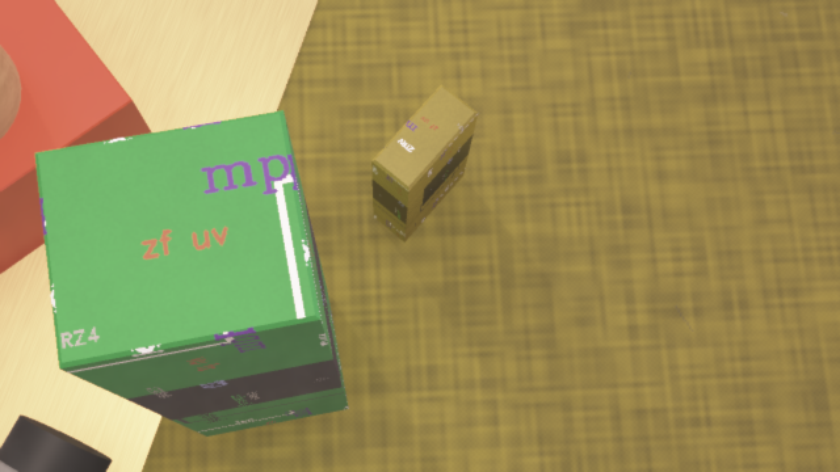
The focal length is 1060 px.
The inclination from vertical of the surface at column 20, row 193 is 0 deg.
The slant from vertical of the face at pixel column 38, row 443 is 83 deg.
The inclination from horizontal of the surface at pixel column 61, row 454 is 20 deg.
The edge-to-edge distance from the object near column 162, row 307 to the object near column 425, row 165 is 2.9 centimeters.
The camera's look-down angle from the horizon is 75 deg.
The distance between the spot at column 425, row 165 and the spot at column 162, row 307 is 12.9 centimeters.
